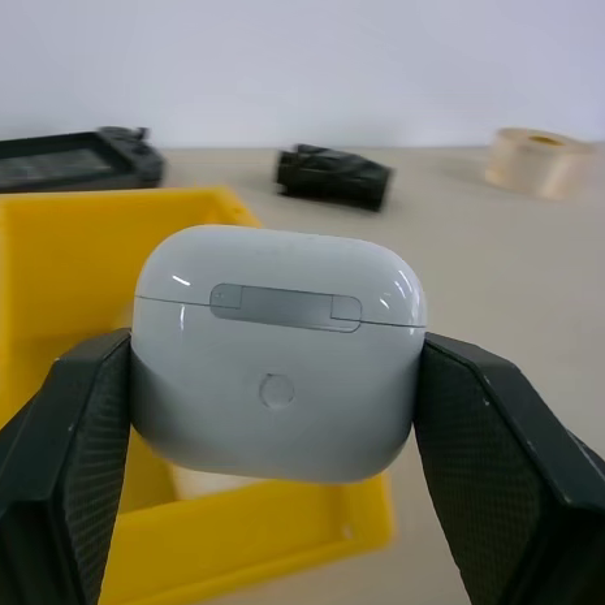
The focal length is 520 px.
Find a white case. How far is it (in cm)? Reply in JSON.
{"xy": [279, 348], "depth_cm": 8.7}
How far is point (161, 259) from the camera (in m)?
0.092
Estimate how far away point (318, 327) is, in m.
0.086
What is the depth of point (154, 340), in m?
0.090
